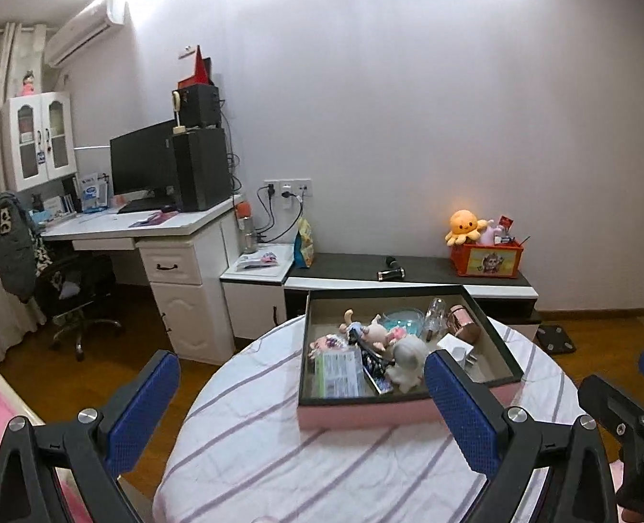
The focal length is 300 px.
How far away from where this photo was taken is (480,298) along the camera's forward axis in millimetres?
1120

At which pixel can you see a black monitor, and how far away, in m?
(141, 165), 1.348 m

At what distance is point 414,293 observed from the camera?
49.7 centimetres

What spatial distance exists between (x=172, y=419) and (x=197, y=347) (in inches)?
15.49

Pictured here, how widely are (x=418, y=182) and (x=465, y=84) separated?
1.866ft

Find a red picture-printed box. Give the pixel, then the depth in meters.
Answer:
(487,258), 1.217 meters

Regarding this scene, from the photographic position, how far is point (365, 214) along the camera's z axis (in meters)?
1.456

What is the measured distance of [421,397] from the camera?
0.937ft

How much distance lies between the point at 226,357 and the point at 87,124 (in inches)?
75.72

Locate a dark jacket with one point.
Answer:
(14, 248)

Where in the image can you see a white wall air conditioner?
[84,28]

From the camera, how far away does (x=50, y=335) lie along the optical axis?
138.1cm

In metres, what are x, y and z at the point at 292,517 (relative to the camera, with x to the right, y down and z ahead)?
(-0.022, 0.243, 0.200)

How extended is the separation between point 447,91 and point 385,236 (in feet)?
2.648

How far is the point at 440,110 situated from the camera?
1.187 m

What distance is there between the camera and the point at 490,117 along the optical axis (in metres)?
1.147

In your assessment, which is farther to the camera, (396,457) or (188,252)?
(188,252)

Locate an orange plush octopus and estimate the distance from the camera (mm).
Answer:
[465,226], 1225 mm

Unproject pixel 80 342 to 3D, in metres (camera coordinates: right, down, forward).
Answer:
(-1.447, 0.489, 1.286)

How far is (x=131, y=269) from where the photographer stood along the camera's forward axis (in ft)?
6.160

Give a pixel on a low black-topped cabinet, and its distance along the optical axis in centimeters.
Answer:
[407,270], 133.7 centimeters

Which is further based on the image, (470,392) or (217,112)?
(217,112)

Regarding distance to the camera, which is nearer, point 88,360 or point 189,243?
point 189,243
